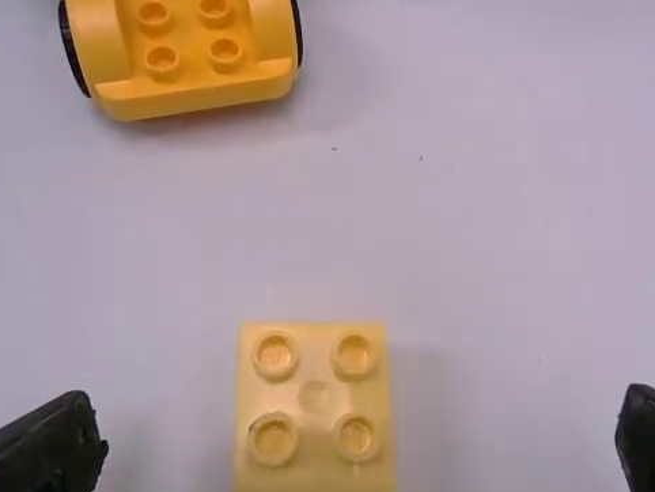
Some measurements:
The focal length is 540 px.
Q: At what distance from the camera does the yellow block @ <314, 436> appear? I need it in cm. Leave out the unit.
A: 10.4
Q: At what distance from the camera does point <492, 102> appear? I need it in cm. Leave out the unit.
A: 17.1
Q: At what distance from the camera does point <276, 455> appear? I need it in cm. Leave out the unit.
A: 10.2
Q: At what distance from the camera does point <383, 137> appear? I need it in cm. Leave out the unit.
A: 16.1
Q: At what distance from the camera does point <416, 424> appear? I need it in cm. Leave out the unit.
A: 12.9
